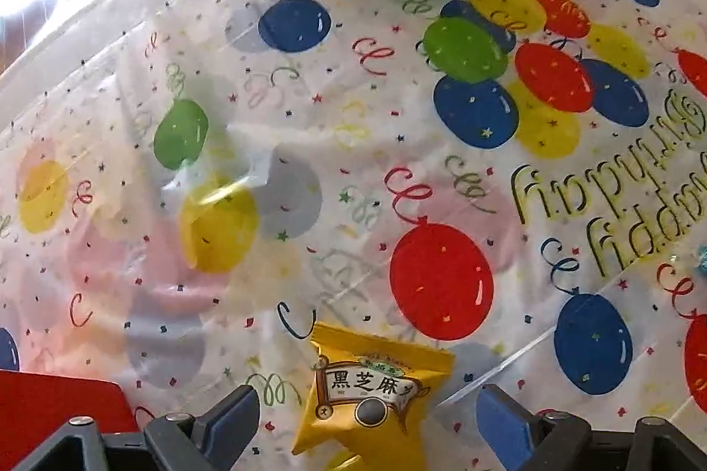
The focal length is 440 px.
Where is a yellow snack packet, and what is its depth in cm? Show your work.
Location: (372, 388)
Edge pixels: (358, 454), (384, 338)
Span in pixels = √((384 - 358)² + (454 - 338)²) = 119 px
Actual span ≈ 4.6 cm
Distance from the camera = focal length × actual span / span in pixels = 440 × 4.6 / 119 = 17.0 cm
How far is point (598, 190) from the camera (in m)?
0.193
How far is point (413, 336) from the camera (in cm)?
18.5
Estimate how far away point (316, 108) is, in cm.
21.5
